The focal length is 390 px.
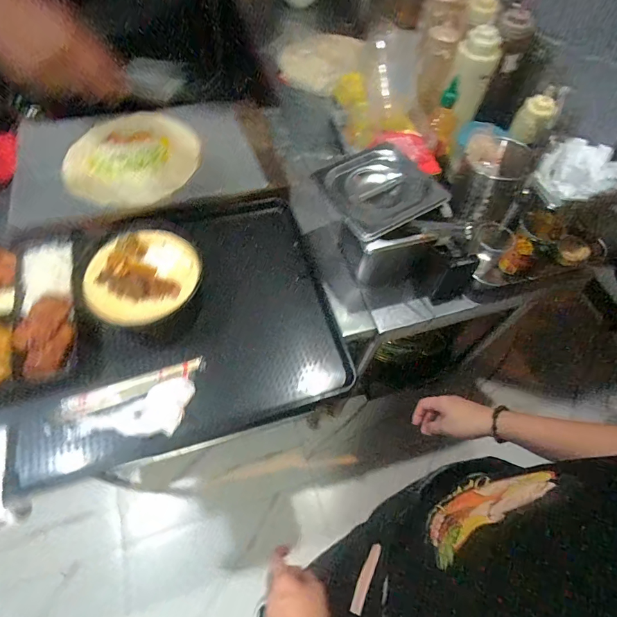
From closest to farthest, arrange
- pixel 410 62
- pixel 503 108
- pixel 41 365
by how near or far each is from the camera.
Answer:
1. pixel 41 365
2. pixel 410 62
3. pixel 503 108

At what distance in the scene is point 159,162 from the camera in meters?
0.742

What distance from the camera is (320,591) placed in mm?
468

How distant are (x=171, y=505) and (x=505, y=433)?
1.120 m

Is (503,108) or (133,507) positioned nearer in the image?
(503,108)

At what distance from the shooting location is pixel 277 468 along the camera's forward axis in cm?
133.5

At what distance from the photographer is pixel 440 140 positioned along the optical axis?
29.51 inches

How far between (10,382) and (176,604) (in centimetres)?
94.7

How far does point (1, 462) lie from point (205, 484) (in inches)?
33.67

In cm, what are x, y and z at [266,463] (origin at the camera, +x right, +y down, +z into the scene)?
(-14.4, 53.3, 133.7)

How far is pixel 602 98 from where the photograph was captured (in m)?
0.719

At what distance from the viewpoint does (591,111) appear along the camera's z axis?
29.45 inches

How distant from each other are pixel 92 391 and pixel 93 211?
1.050ft

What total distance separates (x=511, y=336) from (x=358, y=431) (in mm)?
644

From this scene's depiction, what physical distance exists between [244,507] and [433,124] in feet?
4.040

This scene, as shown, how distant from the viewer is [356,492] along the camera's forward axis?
1266mm

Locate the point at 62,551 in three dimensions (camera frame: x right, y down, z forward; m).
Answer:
(-0.744, 0.734, 1.175)

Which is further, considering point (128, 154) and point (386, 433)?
point (386, 433)

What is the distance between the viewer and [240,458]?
1.332 meters

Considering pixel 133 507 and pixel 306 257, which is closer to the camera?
pixel 306 257

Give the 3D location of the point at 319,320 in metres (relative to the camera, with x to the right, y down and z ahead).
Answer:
(0.019, 0.021, 0.679)

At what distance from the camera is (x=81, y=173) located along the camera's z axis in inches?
29.20

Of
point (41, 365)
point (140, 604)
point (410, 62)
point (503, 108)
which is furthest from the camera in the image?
point (140, 604)
